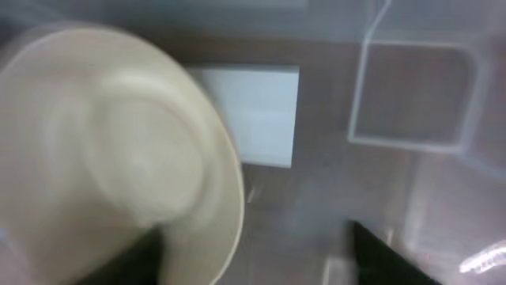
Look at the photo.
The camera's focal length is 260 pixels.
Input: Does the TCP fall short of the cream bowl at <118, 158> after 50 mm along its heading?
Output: Yes.
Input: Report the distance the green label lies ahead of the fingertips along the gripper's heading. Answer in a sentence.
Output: I don't see any green label in this image.
